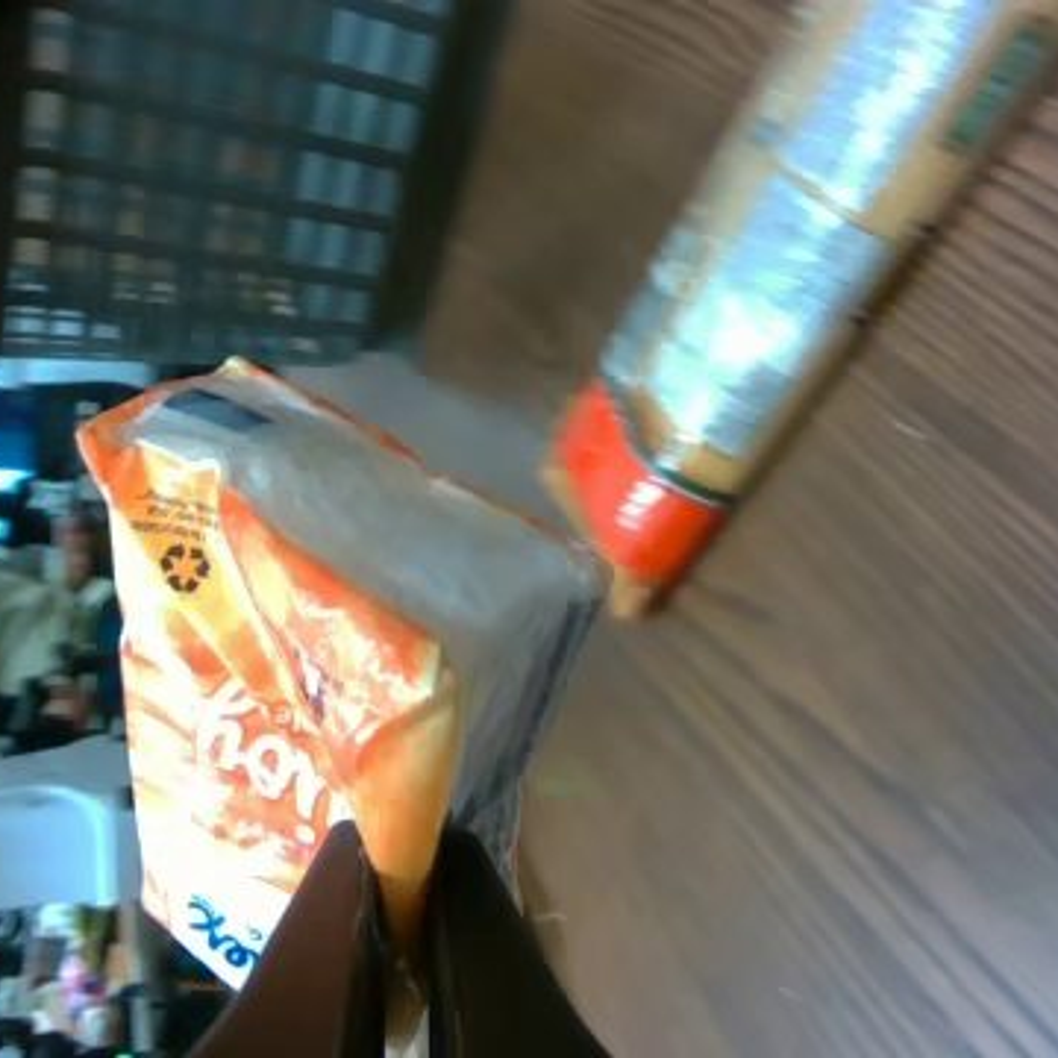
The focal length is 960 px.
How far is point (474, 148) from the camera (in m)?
0.566
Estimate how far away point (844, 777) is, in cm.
28.3
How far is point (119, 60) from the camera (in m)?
0.469
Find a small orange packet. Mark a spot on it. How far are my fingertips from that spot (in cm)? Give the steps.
Where the fingertips would meet: at (415, 874), depth ≈ 9.5 cm
Small orange packet: at (362, 612), depth ≈ 8.8 cm
Forward = object depth - fingertip depth = 8.8 - 9.5 = -0.7 cm
Right of the fingertips ≈ -0.5 cm
Down from the fingertips ≈ -2.7 cm
Total distance = √(forward² + right² + down²) = √((-0.7)² + (-0.5)² + (-2.7)²) = 2.8 cm
